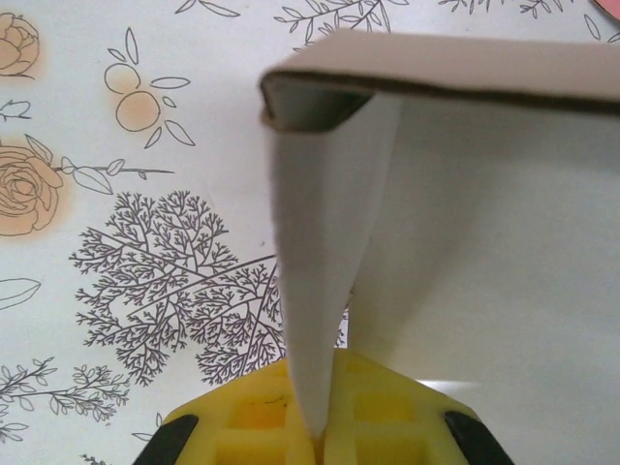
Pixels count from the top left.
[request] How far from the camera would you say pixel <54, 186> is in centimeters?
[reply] 10.9
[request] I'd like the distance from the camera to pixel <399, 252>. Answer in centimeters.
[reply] 11.2
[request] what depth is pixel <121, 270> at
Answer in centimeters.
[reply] 11.3
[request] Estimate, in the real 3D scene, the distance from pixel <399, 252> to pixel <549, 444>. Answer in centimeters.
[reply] 8.5
